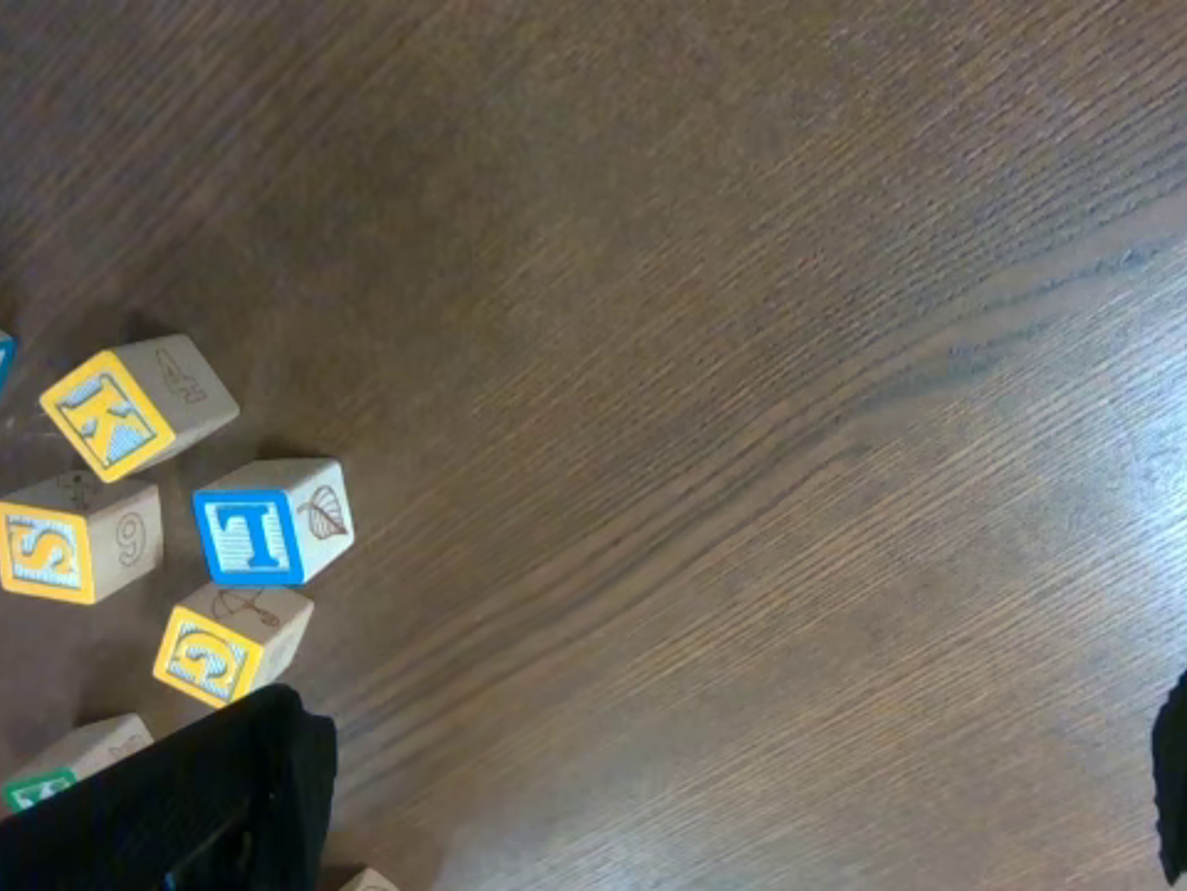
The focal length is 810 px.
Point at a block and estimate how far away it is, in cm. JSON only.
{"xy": [142, 404], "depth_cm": 22.4}
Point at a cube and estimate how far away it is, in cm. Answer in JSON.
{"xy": [273, 511], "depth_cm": 23.1}
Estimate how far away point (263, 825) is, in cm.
8.3
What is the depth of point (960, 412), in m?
0.239
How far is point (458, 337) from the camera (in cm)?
24.4
